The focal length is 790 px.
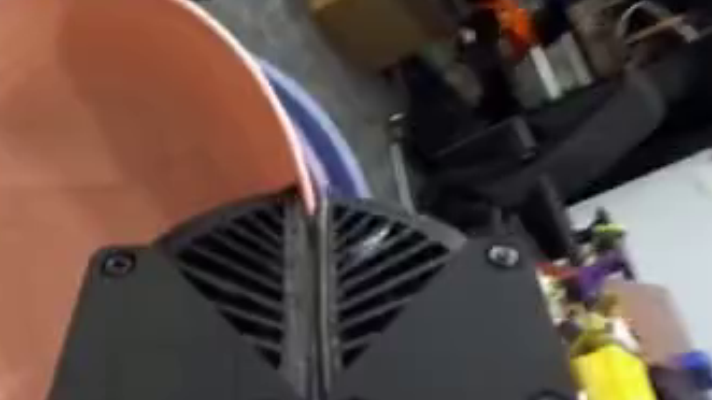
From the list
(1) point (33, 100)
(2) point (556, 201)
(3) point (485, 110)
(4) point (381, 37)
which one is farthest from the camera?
(3) point (485, 110)

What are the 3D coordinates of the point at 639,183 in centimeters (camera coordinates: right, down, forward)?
(113.6, -6.9, 324.9)

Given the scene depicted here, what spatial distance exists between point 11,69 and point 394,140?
2.854 meters

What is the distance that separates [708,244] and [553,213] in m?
1.490

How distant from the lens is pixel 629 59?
3.128 m

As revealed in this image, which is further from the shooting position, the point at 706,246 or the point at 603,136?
the point at 706,246

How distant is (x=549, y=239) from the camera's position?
6.847 ft

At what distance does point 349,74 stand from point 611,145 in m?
1.097

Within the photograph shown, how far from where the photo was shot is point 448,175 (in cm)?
294.2

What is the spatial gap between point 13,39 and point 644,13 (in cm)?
315.6

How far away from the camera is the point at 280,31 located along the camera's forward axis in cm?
257.6

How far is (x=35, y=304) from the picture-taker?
241 mm

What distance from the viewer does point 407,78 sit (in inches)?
133.97

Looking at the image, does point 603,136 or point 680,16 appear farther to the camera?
point 680,16

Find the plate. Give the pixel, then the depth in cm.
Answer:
[72,233], 23.5 cm

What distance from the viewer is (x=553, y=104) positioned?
10.059ft

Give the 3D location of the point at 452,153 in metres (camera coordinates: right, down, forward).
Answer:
(0.356, -0.174, 2.951)

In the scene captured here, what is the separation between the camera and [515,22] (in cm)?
326.4
